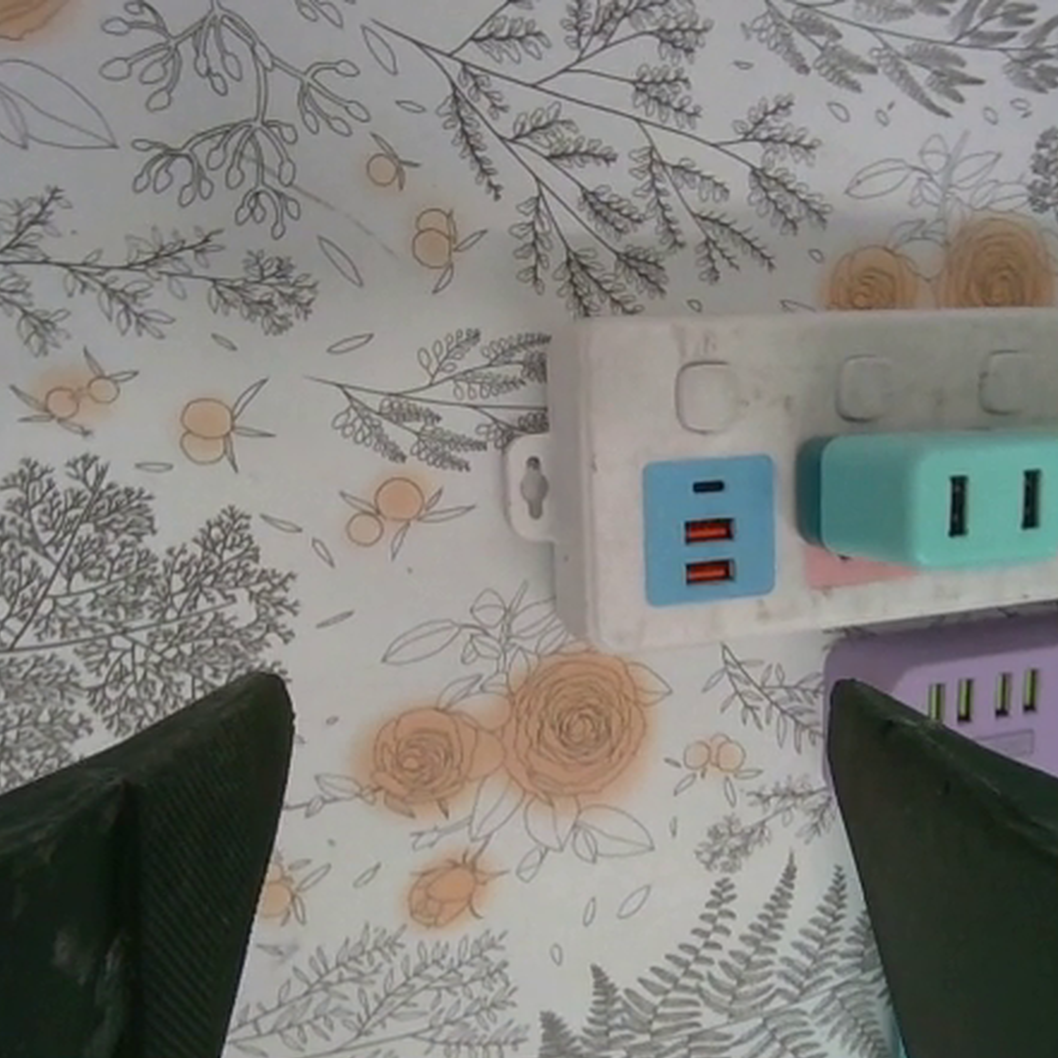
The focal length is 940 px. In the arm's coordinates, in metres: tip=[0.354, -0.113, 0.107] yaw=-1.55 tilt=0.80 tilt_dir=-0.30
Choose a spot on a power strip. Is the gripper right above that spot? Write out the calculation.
Power strip: pixel (696, 389)
Spot straight below the gripper: (446, 608)
Gap right in the picture ≈ 0.052 m
Gap up in the picture ≈ 0.053 m
Picture right, in the arm's axes = (cos(yaw), sin(yaw)) = (cos(-1.55), sin(-1.55)) = (0.021, -1.000)
Picture up, in the arm's axes = (-sin(yaw), cos(yaw)) = (1.000, 0.021)
Move = gap right × picture right + gap up × picture up = 0.052 × (0.021, -1.000) + 0.053 × (1.000, 0.021) = (0.054, -0.051) m
Target = tip + move = (0.354, -0.113) + (0.054, -0.051) = (0.408, -0.164) m
Distance to move = √(0.054² + (-0.051)²) = 0.074 m
Lined up (within 0.02 m)? 0.074 ≥ 0.02, so no
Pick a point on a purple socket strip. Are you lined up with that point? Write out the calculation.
Purple socket strip: pixel (1023, 660)
Spot straight below the gripper: (446, 608)
Gap right in the picture ≈ 0.154 m
Gap up in the picture ≈ -0.018 m
Picture right, in the arm's axes = (cos(yaw), sin(yaw)) = (cos(-1.55), sin(-1.55)) = (0.021, -1.000)
Picture up, in the arm's axes = (-sin(yaw), cos(yaw)) = (1.000, 0.021)
Move = gap right × picture right + gap up × picture up = 0.154 × (0.021, -1.000) + (-0.018) × (1.000, 0.021) = (-0.015, -0.154) m
Target = tip + move = (0.354, -0.113) + (-0.015, -0.154) = (0.339, -0.267) m
Distance to move = √((-0.015)² + (-0.154)²) = 0.155 m
Lined up (within 0.02 m)? 0.155 ≥ 0.02, so no
